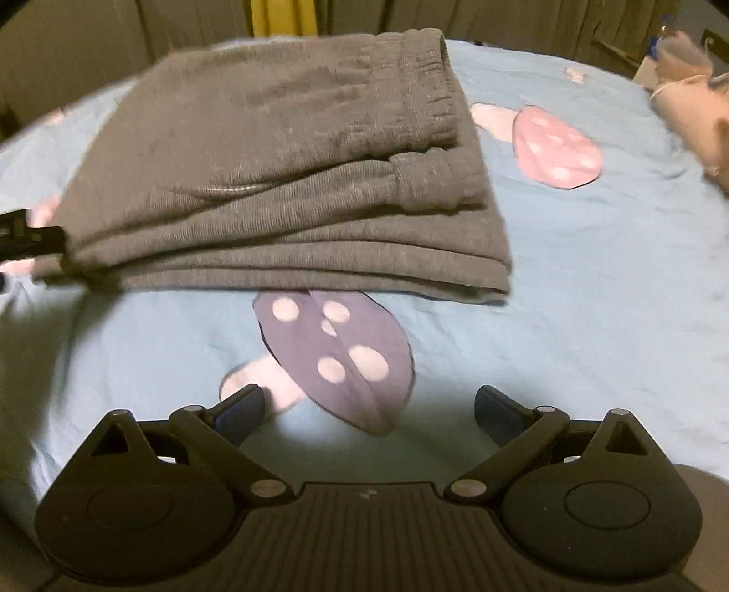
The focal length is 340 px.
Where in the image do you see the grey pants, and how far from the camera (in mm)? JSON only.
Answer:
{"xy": [274, 182], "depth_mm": 161}

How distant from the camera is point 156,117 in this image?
21.9 cm

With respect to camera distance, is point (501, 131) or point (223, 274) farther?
point (501, 131)

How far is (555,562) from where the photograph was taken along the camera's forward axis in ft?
0.11

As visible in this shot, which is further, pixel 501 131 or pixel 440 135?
pixel 501 131

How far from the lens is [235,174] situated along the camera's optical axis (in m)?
0.16

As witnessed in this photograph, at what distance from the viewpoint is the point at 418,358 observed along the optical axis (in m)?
0.16

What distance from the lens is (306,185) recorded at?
0.16m

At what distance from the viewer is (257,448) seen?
0.14 metres

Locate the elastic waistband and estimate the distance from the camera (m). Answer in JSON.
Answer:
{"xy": [424, 87], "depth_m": 0.161}

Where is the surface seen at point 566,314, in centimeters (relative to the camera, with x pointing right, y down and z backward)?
(12.0, 0.3, -16.8)

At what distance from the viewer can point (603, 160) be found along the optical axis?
239 mm

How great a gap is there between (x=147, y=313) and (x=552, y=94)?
486mm

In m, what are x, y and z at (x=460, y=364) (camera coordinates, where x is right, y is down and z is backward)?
(0.049, 0.026, -0.155)

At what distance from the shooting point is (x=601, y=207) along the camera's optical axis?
212 millimetres

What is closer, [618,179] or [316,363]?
[316,363]

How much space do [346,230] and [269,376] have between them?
80 millimetres

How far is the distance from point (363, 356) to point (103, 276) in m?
0.18

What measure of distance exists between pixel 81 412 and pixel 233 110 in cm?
23.4
